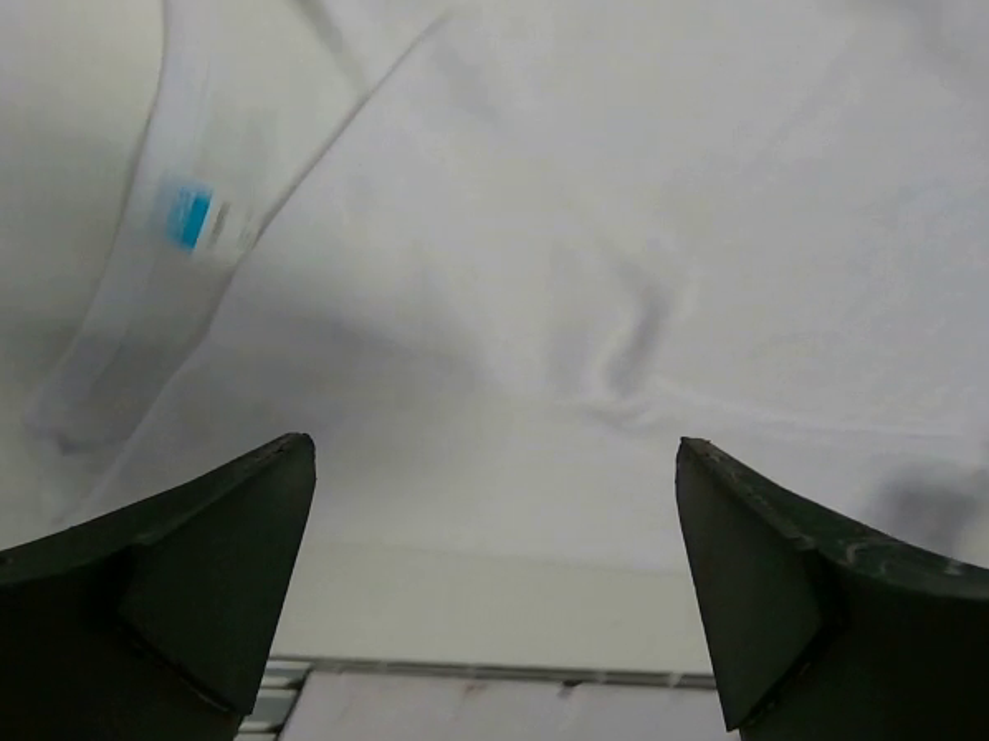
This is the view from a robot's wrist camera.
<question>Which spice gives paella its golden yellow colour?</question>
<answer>Saffron</answer>
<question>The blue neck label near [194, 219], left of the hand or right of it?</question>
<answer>Left.</answer>
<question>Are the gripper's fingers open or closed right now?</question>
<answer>Open</answer>
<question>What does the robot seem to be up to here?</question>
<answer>It seems to be handling a piece of cloth, perhaps a garment, laid out on a flat surface.</answer>
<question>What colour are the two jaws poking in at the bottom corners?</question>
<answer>Very dark, nearly black</answer>
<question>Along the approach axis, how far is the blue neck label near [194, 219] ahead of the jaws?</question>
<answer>90 mm.</answer>
